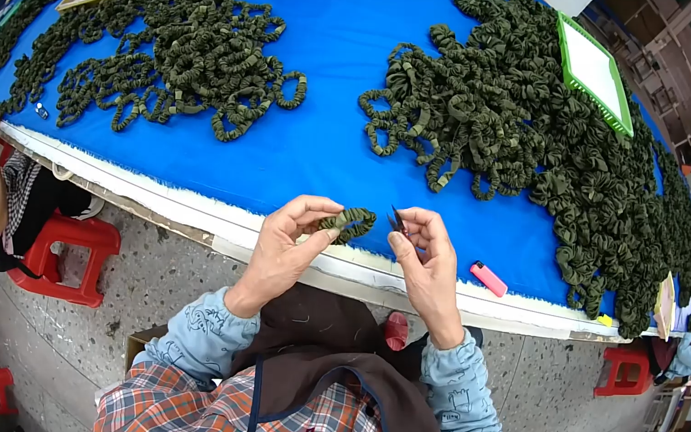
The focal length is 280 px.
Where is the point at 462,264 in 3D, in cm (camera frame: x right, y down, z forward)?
(18.2, 7.5, 40.5)

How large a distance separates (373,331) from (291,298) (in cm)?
21.5

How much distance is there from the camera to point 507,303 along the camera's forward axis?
40.4 cm

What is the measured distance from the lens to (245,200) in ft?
1.224

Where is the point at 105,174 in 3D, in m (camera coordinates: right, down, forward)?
(-0.402, -0.069, 0.339)

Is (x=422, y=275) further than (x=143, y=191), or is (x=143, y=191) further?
(x=143, y=191)

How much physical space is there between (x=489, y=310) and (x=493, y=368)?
116.7 centimetres

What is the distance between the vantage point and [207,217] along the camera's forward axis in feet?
1.172

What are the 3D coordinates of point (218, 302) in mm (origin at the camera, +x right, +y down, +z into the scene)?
(-138, 95, 274)

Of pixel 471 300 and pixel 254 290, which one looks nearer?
pixel 254 290

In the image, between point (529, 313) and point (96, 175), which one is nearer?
point (96, 175)

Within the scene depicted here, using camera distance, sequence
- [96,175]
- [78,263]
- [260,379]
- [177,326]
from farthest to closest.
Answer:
[78,263], [96,175], [177,326], [260,379]

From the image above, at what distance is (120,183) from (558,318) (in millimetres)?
827

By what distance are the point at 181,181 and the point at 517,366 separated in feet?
5.782

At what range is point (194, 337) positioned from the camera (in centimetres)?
27.2

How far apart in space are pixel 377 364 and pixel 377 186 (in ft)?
0.822

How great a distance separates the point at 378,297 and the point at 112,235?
1255 millimetres

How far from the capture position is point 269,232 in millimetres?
273

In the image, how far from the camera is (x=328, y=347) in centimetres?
50.0

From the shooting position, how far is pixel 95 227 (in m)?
0.860

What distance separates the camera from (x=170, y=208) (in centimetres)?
35.1

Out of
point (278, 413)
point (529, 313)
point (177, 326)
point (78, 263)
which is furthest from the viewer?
point (78, 263)

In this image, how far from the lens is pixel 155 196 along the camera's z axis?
349 millimetres
